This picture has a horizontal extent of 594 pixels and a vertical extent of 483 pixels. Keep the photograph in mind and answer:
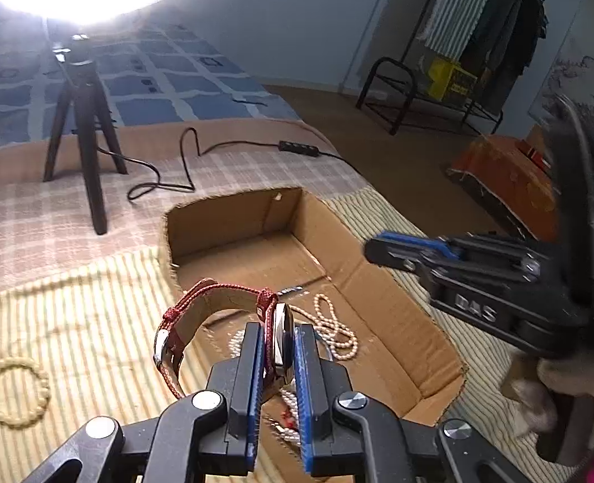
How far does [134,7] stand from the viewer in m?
0.229

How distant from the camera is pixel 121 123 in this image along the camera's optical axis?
0.500 meters

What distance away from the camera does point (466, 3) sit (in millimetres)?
1467

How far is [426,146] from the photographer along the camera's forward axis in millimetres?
1875

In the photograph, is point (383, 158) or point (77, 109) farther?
point (383, 158)

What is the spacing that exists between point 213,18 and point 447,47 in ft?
4.373

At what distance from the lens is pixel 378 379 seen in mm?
288

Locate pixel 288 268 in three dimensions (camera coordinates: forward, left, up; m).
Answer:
(0.351, 0.009, -0.027)

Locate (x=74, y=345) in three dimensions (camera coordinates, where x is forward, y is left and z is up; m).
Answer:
(0.223, 0.176, -0.083)

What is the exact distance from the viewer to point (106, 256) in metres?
0.297

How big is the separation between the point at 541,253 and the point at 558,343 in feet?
0.266

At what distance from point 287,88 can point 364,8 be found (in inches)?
28.03

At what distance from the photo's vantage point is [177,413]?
2.71 inches

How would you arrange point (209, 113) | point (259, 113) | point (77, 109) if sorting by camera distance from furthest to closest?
point (259, 113)
point (209, 113)
point (77, 109)

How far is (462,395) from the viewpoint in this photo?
0.307 m

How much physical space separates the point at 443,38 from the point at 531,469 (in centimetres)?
204.6

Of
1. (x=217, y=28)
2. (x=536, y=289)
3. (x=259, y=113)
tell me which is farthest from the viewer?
(x=217, y=28)

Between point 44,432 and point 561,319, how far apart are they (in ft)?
1.024

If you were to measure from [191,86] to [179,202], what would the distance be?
1.473 ft

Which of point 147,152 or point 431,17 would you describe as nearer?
point 147,152

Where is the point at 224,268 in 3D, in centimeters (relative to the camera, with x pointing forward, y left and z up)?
(32.4, 7.0, -2.6)

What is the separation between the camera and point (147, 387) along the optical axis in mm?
225

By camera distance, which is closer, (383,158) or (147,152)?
(147,152)
